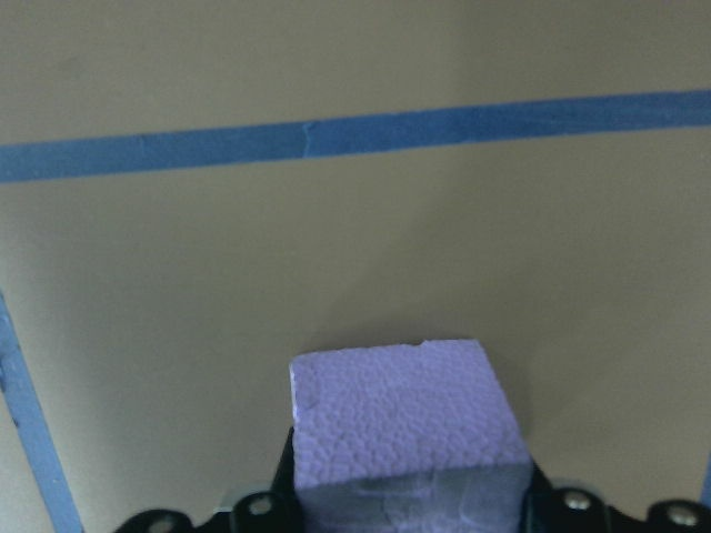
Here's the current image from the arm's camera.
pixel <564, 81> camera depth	0.142 m
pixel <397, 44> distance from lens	0.136 m
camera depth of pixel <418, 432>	0.130 m
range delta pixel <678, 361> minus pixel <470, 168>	0.029 m
